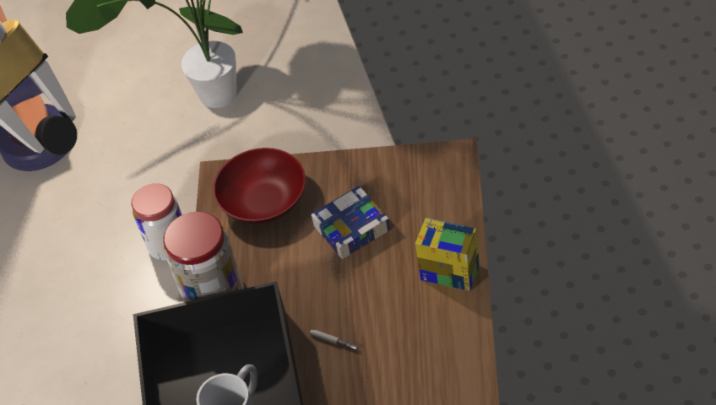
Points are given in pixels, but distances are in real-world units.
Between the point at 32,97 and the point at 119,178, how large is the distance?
0.589 feet

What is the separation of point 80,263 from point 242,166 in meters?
0.28

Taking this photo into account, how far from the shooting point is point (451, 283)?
1863 millimetres

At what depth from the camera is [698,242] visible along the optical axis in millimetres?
2952

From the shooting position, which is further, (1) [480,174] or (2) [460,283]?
(1) [480,174]

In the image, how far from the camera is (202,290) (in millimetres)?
1829

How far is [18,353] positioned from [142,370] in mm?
236

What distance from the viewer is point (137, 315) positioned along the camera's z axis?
181.2cm

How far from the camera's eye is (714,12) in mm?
3379

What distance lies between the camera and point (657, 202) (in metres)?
3.03

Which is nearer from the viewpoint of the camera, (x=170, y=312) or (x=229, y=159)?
(x=170, y=312)

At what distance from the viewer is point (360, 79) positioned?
2140 millimetres

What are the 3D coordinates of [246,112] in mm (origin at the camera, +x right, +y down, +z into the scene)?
(-177, -143, 2125)

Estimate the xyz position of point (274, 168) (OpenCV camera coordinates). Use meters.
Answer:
(-0.126, -0.052, 2.026)

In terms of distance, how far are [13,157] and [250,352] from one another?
53.2 cm

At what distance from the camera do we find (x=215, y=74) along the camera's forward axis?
6.811 feet

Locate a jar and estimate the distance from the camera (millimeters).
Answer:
[154,215], 1876 millimeters

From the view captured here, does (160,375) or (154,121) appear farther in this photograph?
(154,121)
